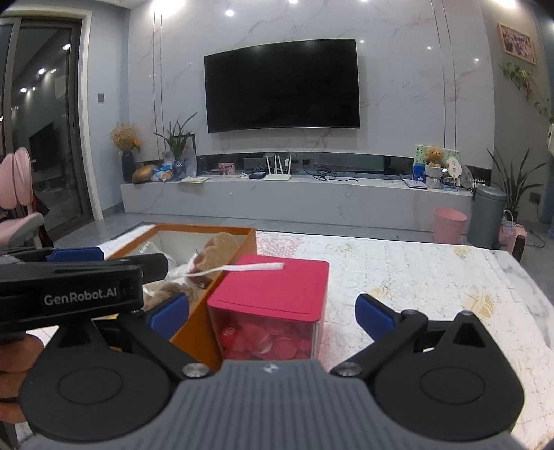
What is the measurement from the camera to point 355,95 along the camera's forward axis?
4.926 feet

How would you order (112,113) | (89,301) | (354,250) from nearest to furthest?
(89,301)
(354,250)
(112,113)

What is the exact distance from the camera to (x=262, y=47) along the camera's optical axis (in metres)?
1.522

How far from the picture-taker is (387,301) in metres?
0.398

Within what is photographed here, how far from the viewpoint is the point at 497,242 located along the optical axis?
4.074 ft

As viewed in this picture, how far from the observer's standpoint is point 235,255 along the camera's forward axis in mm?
351

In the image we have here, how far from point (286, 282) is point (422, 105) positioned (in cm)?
184.2

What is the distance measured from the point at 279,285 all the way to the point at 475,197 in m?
1.665

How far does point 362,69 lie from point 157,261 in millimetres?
1907

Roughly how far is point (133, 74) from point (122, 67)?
7.68 inches

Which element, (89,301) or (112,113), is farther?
(112,113)

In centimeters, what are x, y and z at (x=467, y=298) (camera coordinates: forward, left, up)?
(36.9, -35.6, -11.8)

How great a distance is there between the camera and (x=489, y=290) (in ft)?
1.224

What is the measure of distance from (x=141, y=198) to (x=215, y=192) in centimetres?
80.4

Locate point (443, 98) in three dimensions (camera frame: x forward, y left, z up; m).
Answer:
(1.382, -1.214, 0.967)

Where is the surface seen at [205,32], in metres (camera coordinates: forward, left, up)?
(1.635, 0.570, 1.679)

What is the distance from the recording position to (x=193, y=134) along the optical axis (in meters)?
2.027

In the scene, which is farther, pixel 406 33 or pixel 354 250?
pixel 406 33

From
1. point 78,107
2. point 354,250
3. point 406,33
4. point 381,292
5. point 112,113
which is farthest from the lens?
point 112,113

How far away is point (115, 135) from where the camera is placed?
1.950 m

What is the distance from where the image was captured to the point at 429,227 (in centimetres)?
154.8

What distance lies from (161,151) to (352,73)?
69.49 inches

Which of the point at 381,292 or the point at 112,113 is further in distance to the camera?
the point at 112,113
